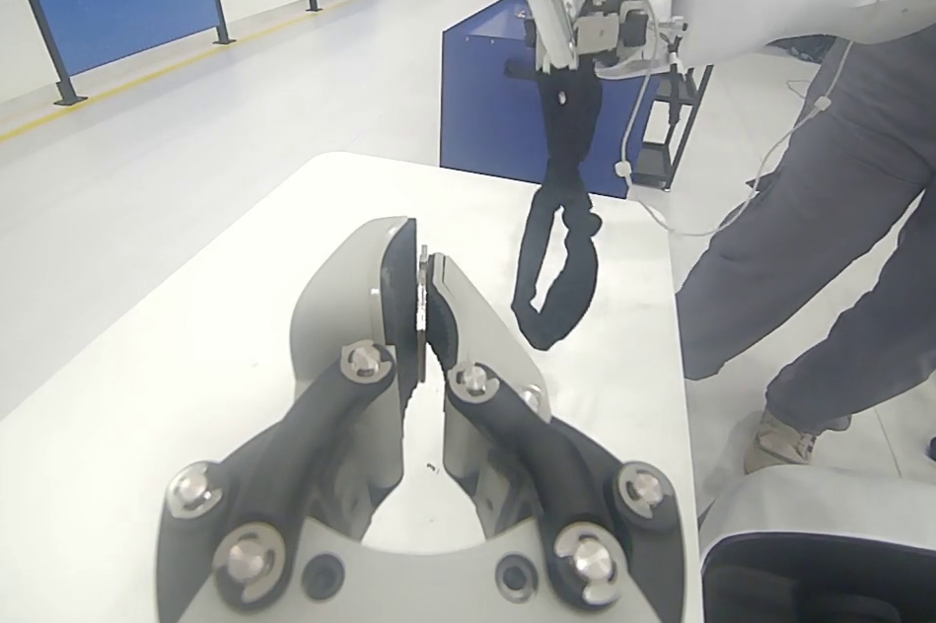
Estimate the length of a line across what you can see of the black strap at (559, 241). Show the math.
True size ≈ 21.7 cm
Opposite edges: (547, 348), (580, 60)
Apparent size = √((580 − 547)² + (348 − 60)²) = 290 px
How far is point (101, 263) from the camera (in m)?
1.596
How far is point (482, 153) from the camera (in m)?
0.995
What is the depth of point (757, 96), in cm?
307.1
